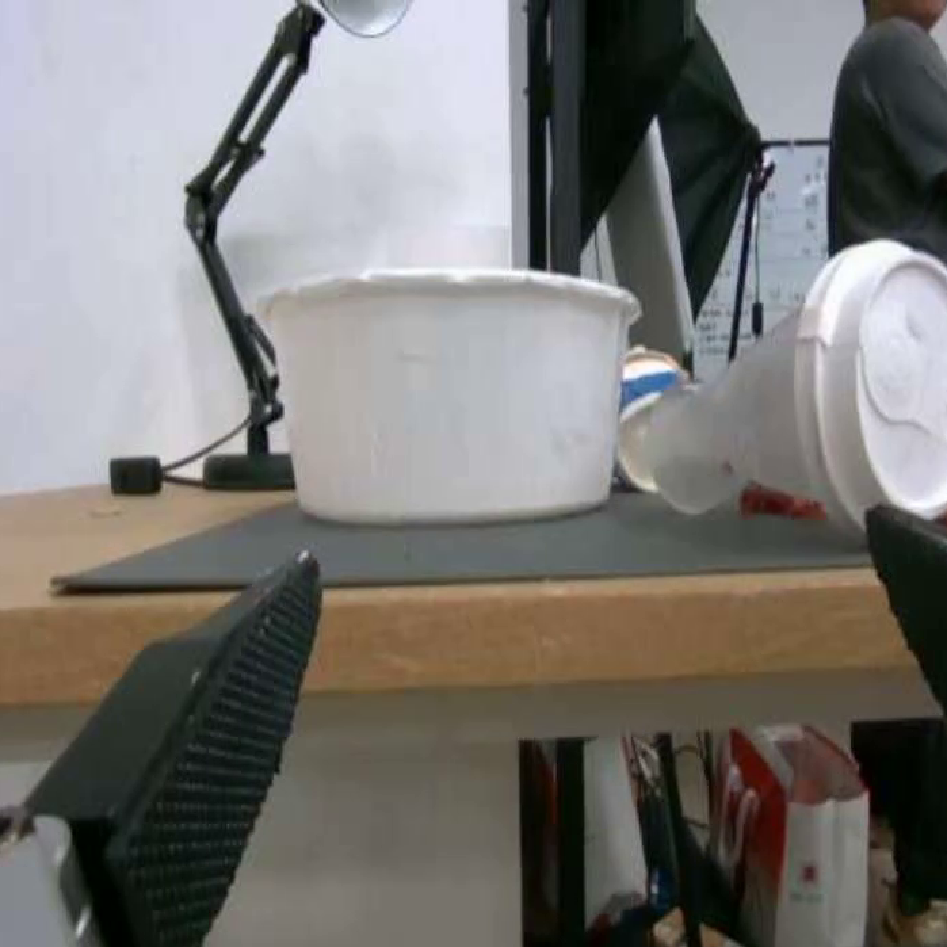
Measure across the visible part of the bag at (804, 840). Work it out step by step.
Real size ≈ 30.8 cm
Endpoints: (710, 840), (867, 840)
Size in pixels = 867 - 710 = 157 px
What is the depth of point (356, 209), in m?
0.808
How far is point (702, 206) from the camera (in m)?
1.413
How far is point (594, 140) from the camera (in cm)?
105.5
